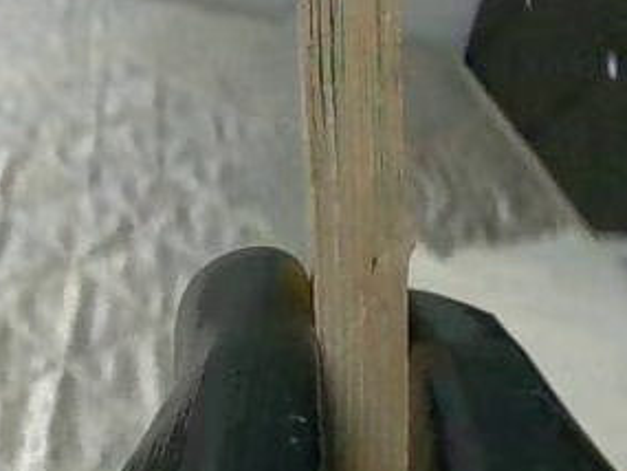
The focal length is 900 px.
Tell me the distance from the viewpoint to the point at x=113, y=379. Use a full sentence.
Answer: The camera sees the point at x=113, y=379 at a depth of 0.64 m.
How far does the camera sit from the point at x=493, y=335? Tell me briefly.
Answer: The depth at the point at x=493, y=335 is 0.08 m.
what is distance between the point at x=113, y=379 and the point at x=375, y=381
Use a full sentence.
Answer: Measured in 3D, the distance from the point at x=113, y=379 to the point at x=375, y=381 is 0.59 m.
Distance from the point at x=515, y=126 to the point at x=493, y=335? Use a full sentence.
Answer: Between the point at x=493, y=335 and the point at x=515, y=126, the distance is 1.21 m.
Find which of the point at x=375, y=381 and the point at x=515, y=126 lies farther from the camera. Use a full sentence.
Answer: Between the point at x=375, y=381 and the point at x=515, y=126, the greater distance from the camera belongs to the point at x=515, y=126.
